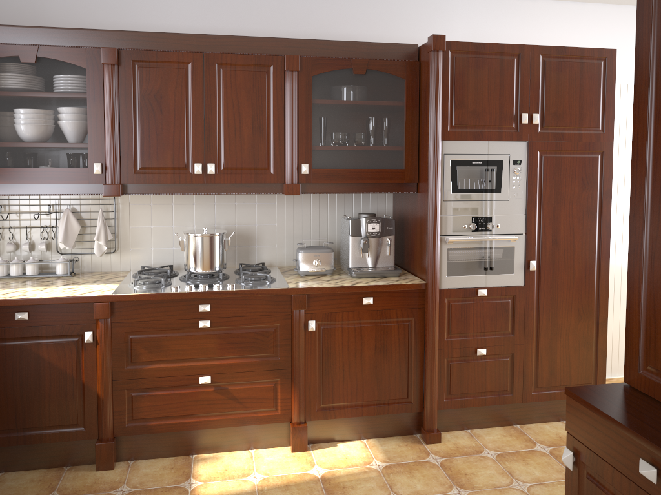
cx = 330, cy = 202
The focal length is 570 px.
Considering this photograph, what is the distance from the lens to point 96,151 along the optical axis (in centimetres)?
267

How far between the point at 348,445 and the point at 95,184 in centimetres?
178

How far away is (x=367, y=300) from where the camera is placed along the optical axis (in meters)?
2.82

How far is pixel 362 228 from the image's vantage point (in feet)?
10.0

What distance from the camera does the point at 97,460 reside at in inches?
102

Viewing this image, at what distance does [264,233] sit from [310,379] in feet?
2.95

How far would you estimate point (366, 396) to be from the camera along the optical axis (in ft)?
9.45

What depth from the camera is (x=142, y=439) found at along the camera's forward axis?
8.87ft

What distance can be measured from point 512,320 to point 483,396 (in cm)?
43

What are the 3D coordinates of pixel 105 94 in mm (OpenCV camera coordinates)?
(-1046, -500, 2653)

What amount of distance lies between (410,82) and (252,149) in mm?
885

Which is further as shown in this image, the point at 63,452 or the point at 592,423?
the point at 63,452

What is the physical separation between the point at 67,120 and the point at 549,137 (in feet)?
7.85

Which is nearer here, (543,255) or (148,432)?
(148,432)

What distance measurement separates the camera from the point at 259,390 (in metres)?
2.77

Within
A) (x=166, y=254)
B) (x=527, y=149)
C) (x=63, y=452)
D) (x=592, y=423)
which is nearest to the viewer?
(x=592, y=423)

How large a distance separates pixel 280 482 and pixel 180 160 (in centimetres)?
154

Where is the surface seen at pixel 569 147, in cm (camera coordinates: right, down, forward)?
(126, -29, 302)

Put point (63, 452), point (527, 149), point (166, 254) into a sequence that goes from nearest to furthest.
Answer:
point (63, 452), point (527, 149), point (166, 254)

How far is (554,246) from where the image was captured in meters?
3.04

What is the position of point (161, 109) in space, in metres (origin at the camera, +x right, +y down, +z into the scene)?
(-0.81, -0.44, 2.72)

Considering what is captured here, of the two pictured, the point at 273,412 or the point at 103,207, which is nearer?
the point at 273,412

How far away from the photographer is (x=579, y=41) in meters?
3.63
